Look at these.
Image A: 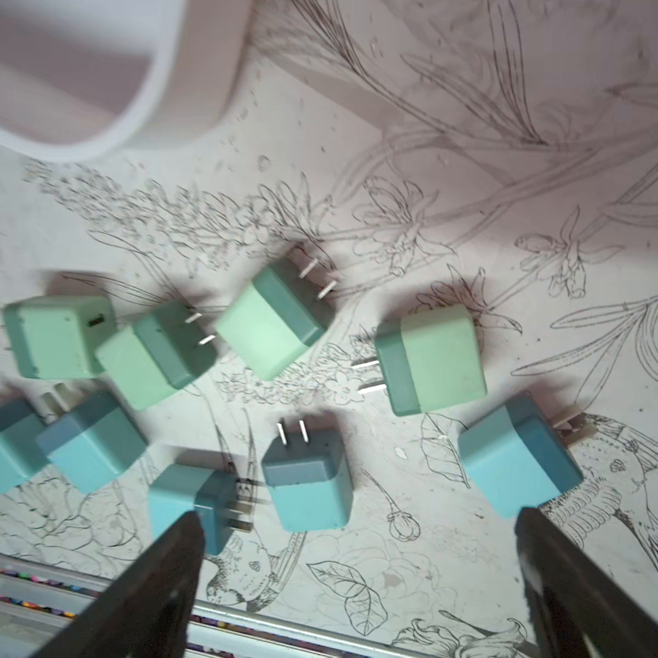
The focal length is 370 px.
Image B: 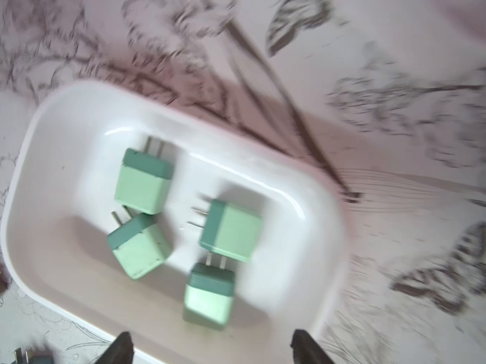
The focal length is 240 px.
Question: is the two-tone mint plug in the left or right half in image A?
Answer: Right

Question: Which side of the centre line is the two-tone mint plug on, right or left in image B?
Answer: Left

